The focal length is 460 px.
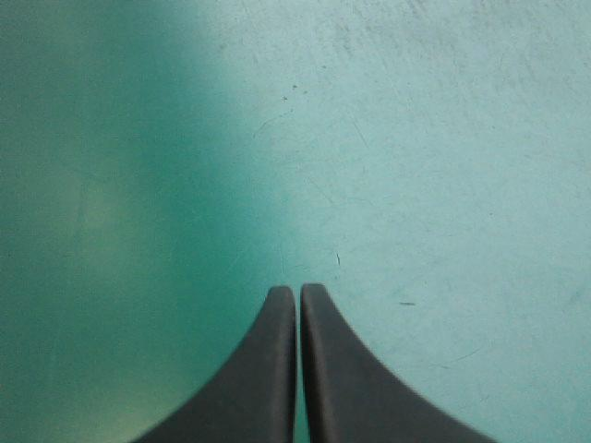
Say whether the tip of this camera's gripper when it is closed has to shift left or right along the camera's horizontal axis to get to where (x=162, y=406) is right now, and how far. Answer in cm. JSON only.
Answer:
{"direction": "left", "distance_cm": 7.6}

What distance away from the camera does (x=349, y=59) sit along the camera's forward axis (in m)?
0.359

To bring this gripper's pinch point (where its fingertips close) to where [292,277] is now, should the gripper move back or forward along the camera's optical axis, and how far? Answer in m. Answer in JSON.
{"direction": "forward", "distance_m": 0.169}

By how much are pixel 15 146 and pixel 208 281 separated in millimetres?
194

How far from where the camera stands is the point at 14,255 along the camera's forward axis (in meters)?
0.314

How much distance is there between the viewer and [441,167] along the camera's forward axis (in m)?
0.313

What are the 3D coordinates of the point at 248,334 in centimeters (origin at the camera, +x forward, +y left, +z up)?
(9.1, 0.9, -2.7)

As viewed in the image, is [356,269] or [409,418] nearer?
[409,418]

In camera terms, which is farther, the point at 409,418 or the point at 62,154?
the point at 62,154

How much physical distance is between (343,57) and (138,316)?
24.1 cm

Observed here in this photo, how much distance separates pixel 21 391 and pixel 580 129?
0.397m

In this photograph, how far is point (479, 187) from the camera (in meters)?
0.304

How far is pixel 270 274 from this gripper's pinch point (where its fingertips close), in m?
0.172

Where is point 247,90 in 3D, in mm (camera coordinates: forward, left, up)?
(355, 34, 84)

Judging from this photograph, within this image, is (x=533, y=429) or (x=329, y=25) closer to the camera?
(x=533, y=429)

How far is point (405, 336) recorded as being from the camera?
268mm

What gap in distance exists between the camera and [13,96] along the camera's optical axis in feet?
1.232

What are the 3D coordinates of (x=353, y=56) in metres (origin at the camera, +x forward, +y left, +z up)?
(0.361, -0.048, 0.112)

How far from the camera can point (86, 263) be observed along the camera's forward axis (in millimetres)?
306

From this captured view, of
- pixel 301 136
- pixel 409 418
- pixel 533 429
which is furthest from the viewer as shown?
pixel 301 136

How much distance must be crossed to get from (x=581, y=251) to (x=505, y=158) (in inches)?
2.92

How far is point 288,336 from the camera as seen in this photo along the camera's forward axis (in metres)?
0.090

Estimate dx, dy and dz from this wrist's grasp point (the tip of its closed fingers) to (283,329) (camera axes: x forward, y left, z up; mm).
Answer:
(-27, 3, 5)

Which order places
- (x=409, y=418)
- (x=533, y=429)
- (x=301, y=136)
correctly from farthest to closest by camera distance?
(x=301, y=136), (x=533, y=429), (x=409, y=418)

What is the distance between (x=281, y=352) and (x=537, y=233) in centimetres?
25.6

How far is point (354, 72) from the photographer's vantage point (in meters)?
0.354

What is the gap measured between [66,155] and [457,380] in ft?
1.006
